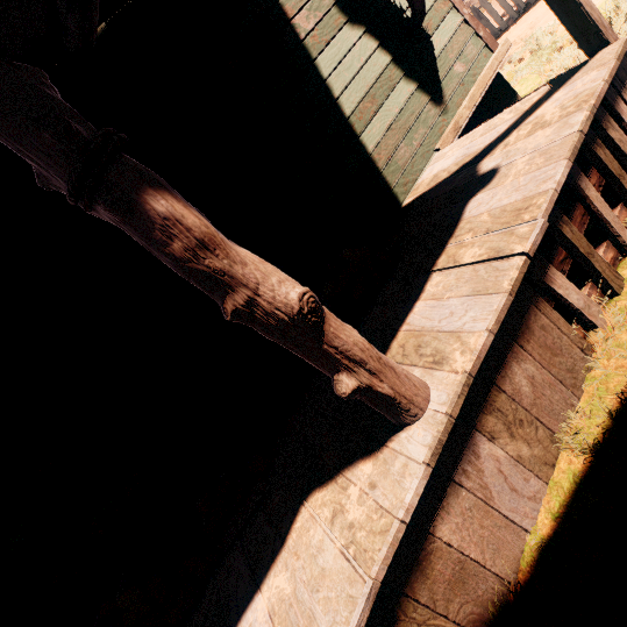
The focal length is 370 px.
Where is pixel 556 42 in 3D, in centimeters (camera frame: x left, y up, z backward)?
(-382, 428, -559)

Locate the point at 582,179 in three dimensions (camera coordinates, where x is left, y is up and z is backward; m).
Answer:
(-1.73, 0.87, -2.36)

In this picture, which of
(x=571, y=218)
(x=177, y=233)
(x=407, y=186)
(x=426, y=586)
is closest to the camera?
(x=177, y=233)

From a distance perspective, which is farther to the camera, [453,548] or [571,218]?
[571,218]

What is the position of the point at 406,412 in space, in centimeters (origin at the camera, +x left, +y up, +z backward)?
(-46, -49, -190)

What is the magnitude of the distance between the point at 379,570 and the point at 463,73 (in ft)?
17.4

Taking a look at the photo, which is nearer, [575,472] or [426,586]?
[426,586]

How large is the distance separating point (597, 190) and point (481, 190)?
28.8 inches

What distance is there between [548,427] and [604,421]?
270 millimetres

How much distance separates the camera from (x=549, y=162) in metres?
2.32

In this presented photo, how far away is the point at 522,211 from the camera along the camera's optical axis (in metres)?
2.24

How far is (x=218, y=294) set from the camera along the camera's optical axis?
1.61 metres

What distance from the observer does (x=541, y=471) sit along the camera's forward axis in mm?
2129

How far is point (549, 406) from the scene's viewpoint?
2.18 meters

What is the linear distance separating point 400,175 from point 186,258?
3.30 metres

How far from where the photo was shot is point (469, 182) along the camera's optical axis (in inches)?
122

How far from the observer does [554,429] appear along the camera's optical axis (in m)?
2.18

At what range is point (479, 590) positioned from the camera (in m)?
1.93

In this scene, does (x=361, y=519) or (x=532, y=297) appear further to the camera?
(x=532, y=297)

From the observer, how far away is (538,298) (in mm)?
2180

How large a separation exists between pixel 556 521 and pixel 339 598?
1216 mm

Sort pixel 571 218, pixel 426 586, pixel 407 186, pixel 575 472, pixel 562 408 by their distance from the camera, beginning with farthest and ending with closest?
1. pixel 407 186
2. pixel 571 218
3. pixel 562 408
4. pixel 575 472
5. pixel 426 586

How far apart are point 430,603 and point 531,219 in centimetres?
204
